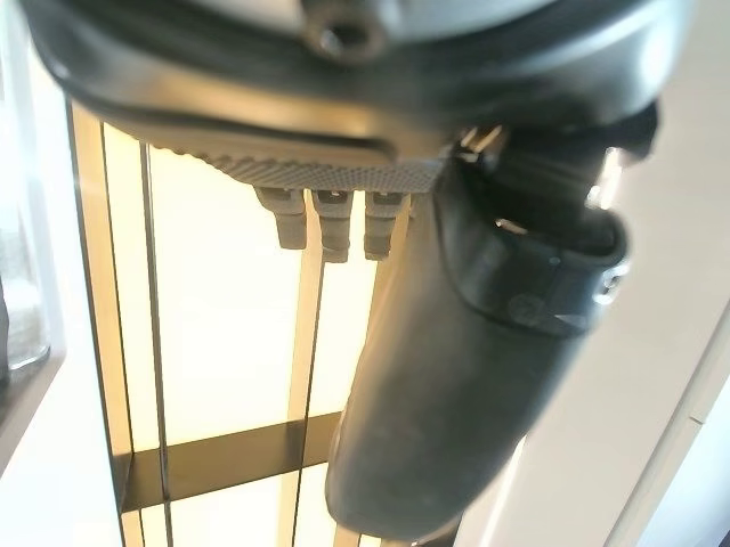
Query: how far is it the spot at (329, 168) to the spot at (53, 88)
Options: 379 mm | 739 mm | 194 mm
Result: 379 mm
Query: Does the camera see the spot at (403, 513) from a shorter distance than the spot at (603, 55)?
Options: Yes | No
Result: No
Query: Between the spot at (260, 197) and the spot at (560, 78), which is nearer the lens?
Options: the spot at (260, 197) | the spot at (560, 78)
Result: the spot at (560, 78)
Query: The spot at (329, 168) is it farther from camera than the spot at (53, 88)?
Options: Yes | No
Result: No
